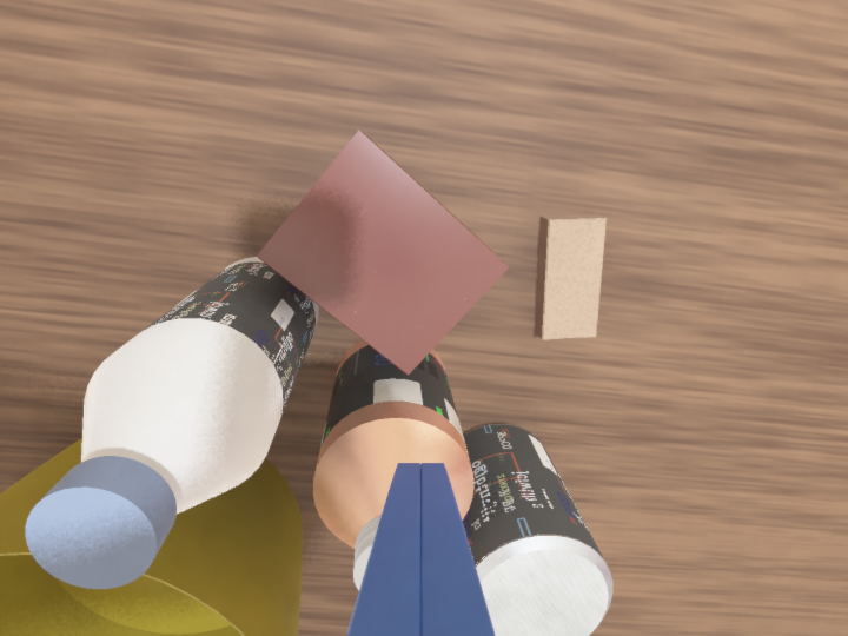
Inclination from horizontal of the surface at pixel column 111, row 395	64°
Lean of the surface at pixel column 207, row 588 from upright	3°
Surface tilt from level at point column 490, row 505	90°
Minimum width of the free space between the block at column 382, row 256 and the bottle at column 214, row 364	1.7 centimetres
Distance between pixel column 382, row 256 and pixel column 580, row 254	12.9 centimetres
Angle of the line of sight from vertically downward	18°
